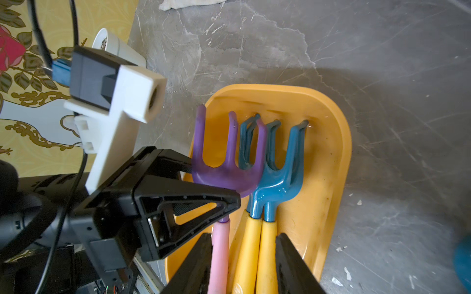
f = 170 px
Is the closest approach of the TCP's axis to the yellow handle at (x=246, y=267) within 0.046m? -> Nope.
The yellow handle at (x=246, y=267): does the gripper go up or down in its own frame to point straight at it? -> Down.
